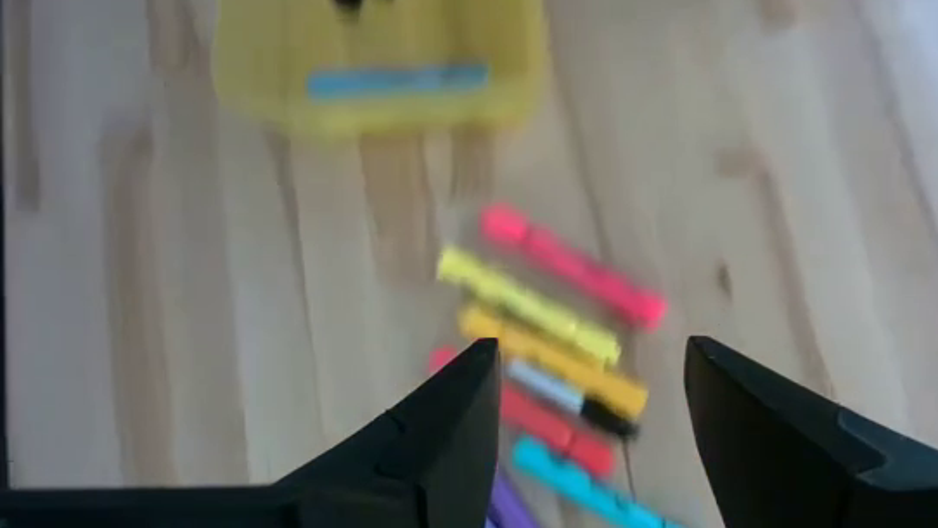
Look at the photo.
Aligning the TCP with the pink marker at (513, 232) requires a shift to the left.
Judging by the wrist camera, the tool tip reaches alignment with the blue marker at (571, 482) by moving down.
From where the picture was taken, the blue marker at (571, 482) is about 32cm away.
The lateral shift required before the jaws line up with the yellow marker at (494, 286) is 4cm to the left.
Only counting the approach direction, the pink marker at (513, 232) is forward of the fingertip plane by 23cm.
